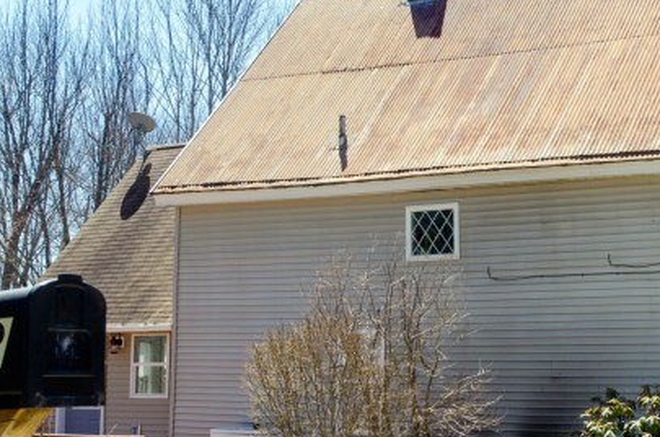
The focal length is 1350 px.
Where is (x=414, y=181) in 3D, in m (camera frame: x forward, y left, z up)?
(19.32, -1.21, 0.53)

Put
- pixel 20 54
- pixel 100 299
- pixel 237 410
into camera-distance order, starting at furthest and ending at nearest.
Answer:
pixel 20 54
pixel 237 410
pixel 100 299

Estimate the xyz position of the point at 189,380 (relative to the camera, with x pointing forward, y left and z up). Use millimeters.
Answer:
(21608, 2216, -2566)

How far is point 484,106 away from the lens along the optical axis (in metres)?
20.1

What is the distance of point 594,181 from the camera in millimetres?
18247

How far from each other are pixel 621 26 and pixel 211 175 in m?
6.85

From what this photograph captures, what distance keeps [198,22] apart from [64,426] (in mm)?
23312

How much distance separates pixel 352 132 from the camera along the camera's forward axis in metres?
21.0

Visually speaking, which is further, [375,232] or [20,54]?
[20,54]

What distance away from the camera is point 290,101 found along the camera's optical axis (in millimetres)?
22703

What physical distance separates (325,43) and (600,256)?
7.88 m

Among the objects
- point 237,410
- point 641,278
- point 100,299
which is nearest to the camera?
point 100,299

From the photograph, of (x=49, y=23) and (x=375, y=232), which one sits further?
(x=49, y=23)

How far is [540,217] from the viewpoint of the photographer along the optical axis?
1865 centimetres

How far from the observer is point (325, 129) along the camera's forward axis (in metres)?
21.5

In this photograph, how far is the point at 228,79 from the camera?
146ft

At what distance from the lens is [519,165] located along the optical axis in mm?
18346

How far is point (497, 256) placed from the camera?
1893cm

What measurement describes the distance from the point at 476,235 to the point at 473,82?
2.99 meters

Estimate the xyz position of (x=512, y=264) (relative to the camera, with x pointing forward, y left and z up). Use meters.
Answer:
(18.80, -2.55, -0.65)

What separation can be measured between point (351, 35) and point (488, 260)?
648 centimetres

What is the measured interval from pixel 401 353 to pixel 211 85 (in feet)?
91.4

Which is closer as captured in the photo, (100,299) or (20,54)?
(100,299)
